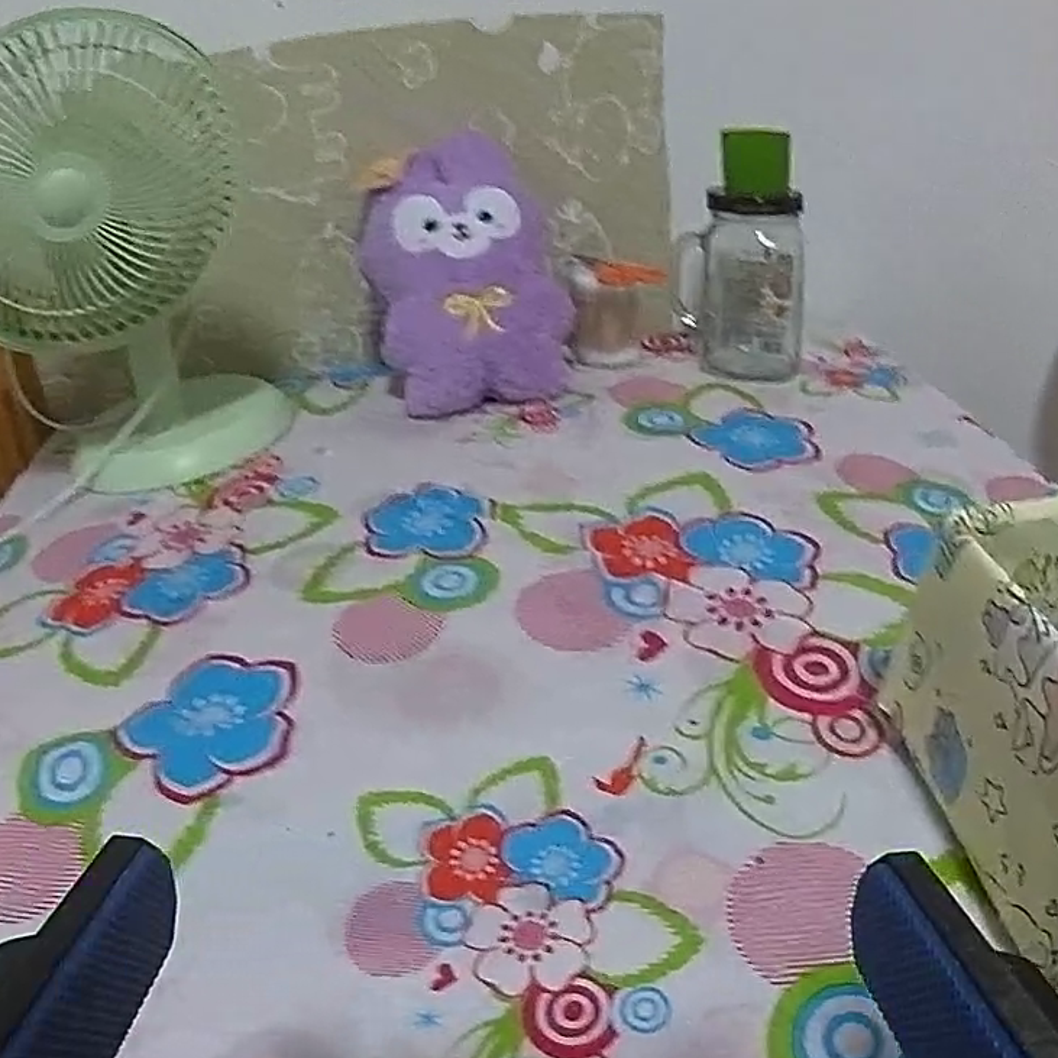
Prompt: From the camera, which is not to the right of the other, the purple plush toy or the green desk fan?
[A] the purple plush toy
[B] the green desk fan
Response: B

Prompt: If I tell someone to run a cable straight from the camera to one object, which needs more cable, the green desk fan or the purple plush toy?
[A] the green desk fan
[B] the purple plush toy
Response: B

Prompt: Would cropping away the right half of this picture keep the green desk fan in view?
[A] no
[B] yes
Response: B

